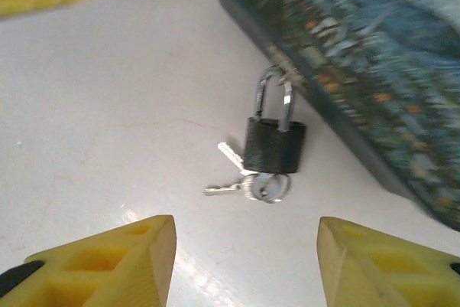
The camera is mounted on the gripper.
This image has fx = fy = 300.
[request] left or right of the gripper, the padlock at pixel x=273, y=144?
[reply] right
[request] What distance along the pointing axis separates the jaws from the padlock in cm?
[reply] 7.0
